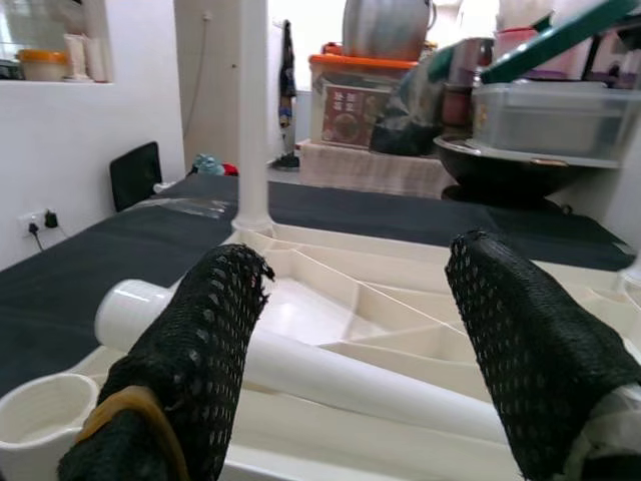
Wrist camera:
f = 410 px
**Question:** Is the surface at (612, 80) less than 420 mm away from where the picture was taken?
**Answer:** no

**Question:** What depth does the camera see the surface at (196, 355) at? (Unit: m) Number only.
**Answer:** 0.063

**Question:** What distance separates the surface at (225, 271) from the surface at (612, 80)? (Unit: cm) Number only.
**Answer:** 98.3

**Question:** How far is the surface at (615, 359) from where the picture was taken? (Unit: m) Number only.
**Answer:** 0.057

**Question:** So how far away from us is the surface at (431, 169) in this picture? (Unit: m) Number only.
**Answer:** 1.130

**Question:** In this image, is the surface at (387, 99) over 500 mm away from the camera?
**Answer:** yes

